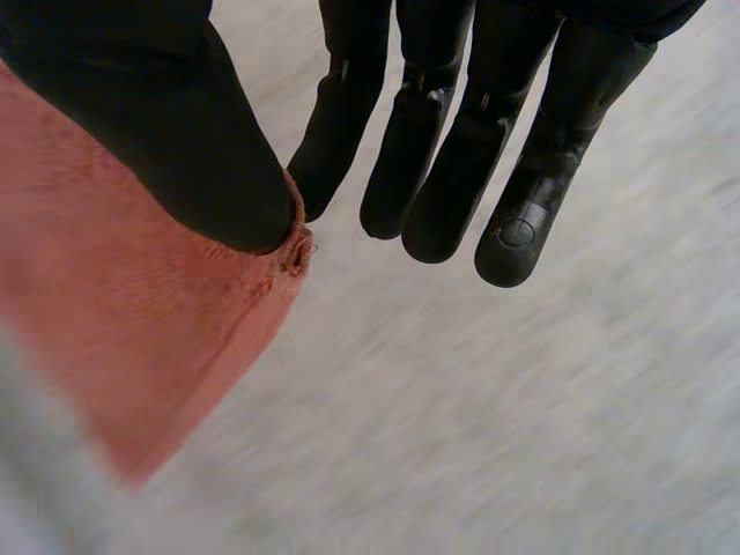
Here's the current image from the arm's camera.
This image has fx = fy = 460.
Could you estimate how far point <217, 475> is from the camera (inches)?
18.6
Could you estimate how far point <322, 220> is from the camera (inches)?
20.8
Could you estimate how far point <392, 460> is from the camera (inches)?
19.0
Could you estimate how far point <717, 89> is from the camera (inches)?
23.1
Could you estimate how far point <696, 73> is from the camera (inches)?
23.2
